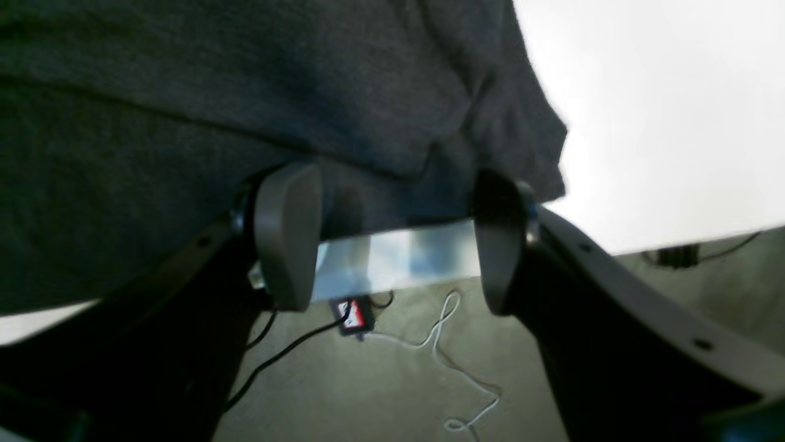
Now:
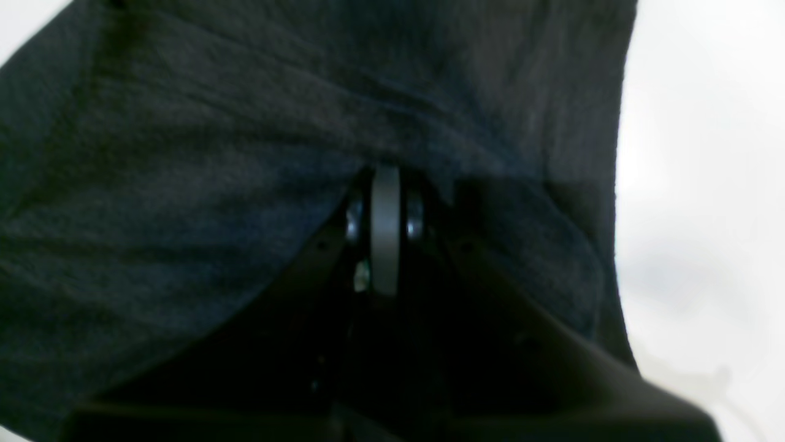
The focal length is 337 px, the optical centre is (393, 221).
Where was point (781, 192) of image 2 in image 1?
out of view
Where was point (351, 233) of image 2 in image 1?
on the gripper
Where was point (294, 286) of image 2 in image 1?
on the gripper
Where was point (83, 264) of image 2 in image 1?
out of view
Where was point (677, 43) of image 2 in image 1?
out of view
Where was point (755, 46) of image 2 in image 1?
out of view
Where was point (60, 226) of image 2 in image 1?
out of view
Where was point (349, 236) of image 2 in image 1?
on the gripper
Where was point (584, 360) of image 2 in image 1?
on the gripper
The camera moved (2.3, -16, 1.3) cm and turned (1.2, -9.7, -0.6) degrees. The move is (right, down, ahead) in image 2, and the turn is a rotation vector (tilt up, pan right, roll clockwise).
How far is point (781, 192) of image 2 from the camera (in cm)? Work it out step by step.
Same point in image 1: out of view, so can't triangulate
Estimated depth: about 9.2 cm
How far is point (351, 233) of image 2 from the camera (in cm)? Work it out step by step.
Same point in image 1: it moves with the camera, so can't triangulate
Estimated depth: about 8.9 cm
